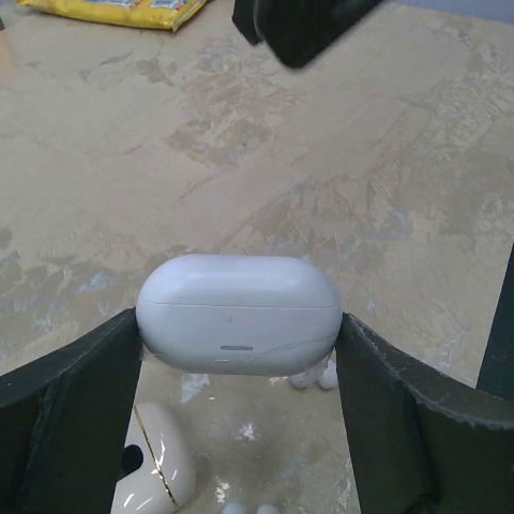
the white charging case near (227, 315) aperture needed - 0.038 m
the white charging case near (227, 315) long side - 0.065 m
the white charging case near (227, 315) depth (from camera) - 0.128 m
